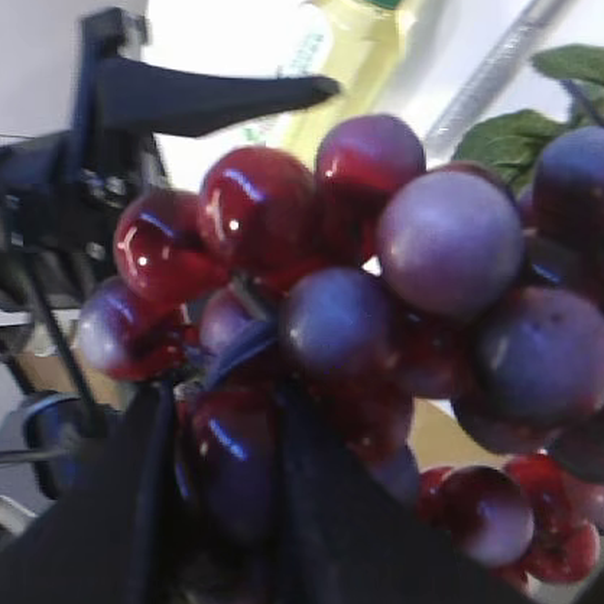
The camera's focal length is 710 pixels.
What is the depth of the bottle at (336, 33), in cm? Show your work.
Real size: about 7.1 cm
Edges: (299, 16), (397, 62)
Size in the image = sqrt((397 - 299)^2 + (62 - 16)^2) = 108 px
Depth = focal length * real size / size in the image = 710 * 7.1 / 108 = 46.7 cm
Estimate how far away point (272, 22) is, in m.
0.584
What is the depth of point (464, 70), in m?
0.426
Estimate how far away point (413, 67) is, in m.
0.459
